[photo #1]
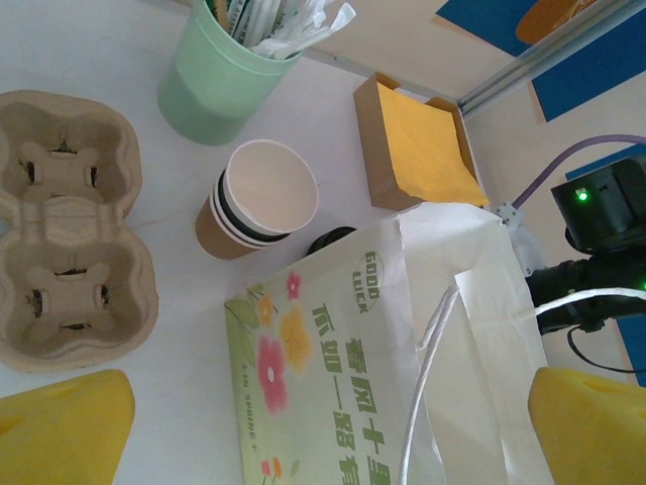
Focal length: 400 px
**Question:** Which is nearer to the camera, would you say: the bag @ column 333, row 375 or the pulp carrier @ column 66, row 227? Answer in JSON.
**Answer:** {"estimate": "bag"}

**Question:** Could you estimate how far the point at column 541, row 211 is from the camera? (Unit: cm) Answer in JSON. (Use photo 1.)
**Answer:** {"estimate_cm": 78.5}

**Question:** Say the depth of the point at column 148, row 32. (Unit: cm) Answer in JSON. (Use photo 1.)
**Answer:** {"estimate_cm": 47.0}

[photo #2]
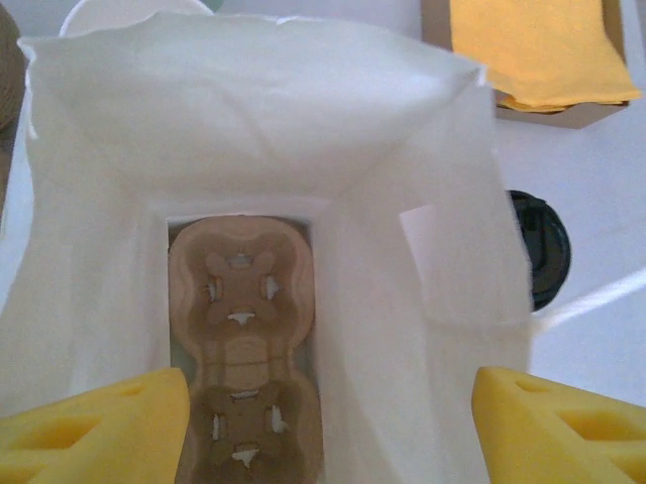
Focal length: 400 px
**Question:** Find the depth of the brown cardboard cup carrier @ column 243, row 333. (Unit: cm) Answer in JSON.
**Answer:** {"estimate_cm": 30.0}

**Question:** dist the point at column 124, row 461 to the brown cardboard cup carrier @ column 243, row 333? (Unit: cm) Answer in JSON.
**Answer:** {"estimate_cm": 23.6}

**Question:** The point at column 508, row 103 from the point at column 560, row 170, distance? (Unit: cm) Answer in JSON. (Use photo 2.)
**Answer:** {"estimate_cm": 11.8}

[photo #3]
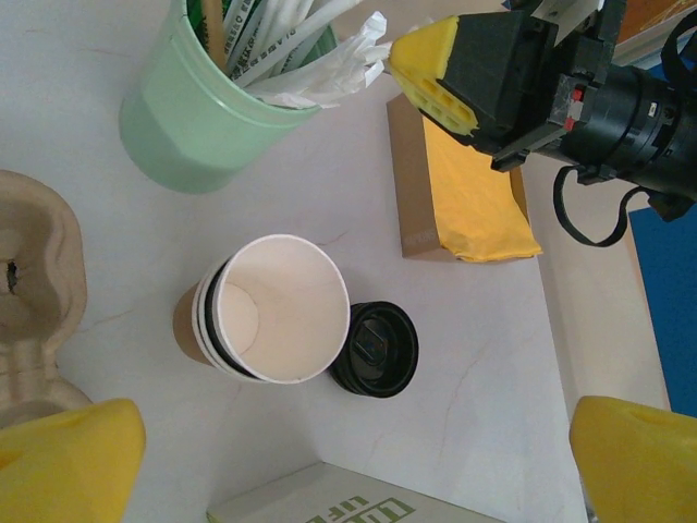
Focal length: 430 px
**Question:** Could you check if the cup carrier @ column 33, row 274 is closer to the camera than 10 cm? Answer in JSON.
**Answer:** {"estimate": false}

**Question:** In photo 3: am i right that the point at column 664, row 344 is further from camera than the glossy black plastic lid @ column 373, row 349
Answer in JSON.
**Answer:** {"estimate": true}

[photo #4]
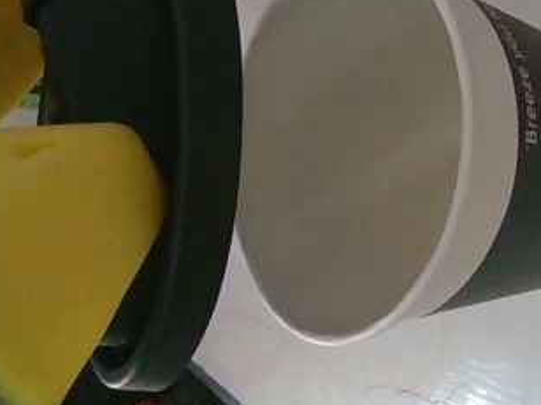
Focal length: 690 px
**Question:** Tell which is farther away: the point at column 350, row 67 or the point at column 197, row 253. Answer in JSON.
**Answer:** {"estimate": "point at column 350, row 67"}

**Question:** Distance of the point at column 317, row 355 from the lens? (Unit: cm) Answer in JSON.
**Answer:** {"estimate_cm": 34.1}

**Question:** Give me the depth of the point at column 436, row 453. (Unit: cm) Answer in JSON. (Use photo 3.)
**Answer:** {"estimate_cm": 48.9}

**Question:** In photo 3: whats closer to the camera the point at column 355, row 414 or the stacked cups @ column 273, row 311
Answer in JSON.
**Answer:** {"estimate": "stacked cups @ column 273, row 311"}

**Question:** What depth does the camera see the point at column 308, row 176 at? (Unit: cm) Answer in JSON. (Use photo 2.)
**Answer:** {"estimate_cm": 18.9}

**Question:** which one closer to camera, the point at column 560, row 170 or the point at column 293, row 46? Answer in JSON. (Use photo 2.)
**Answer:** {"estimate": "point at column 293, row 46"}

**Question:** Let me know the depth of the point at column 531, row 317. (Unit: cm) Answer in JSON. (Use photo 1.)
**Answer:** {"estimate_cm": 26.6}

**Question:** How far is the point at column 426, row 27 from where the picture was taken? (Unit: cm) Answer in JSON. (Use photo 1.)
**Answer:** {"estimate_cm": 66.9}

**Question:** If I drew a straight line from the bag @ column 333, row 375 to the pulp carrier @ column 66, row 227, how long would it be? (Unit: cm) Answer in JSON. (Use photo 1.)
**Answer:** {"estimate_cm": 22.0}

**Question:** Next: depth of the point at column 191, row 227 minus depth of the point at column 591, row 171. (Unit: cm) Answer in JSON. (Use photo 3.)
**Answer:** {"estimate_cm": 10.9}

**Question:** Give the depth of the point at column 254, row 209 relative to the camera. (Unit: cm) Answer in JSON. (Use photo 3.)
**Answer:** {"estimate_cm": 40.0}

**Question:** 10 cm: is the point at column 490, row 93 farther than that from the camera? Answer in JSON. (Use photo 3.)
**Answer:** {"estimate": true}

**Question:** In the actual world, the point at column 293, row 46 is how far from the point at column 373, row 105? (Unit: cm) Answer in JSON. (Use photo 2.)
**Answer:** {"estimate_cm": 3.2}

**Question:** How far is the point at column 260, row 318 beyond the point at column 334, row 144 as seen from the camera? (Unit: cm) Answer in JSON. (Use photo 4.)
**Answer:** {"estimate_cm": 19.3}

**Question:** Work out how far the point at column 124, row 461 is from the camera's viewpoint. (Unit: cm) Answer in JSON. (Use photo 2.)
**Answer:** {"estimate_cm": 6.7}

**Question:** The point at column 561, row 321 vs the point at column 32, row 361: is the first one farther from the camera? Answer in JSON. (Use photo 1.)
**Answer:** {"estimate": true}

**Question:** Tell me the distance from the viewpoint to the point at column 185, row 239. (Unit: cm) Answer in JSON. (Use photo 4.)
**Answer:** {"estimate_cm": 11.1}

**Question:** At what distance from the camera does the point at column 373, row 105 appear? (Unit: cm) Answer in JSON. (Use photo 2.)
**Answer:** {"estimate_cm": 12.0}

